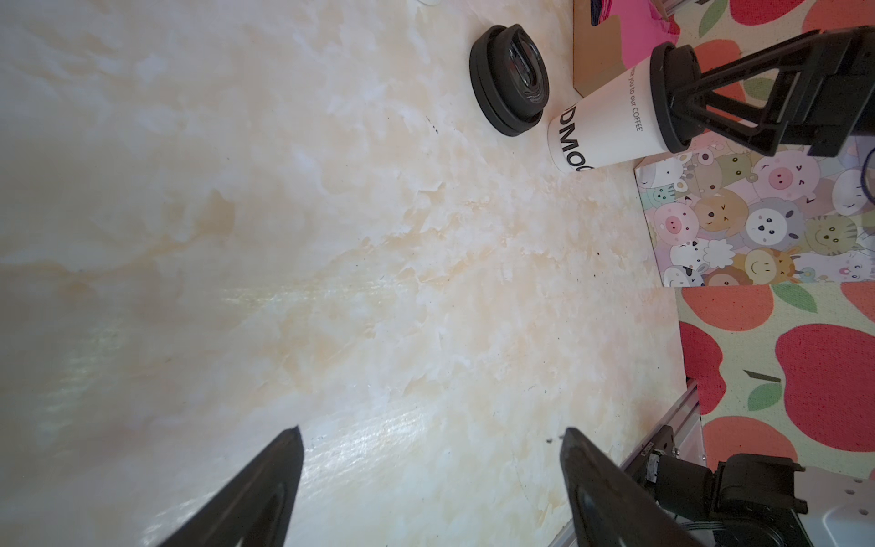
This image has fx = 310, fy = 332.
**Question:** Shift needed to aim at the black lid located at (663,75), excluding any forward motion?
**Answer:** 7.8 inches to the right, 4.2 inches up.

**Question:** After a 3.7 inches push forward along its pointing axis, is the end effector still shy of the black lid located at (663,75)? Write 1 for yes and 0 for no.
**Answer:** 1

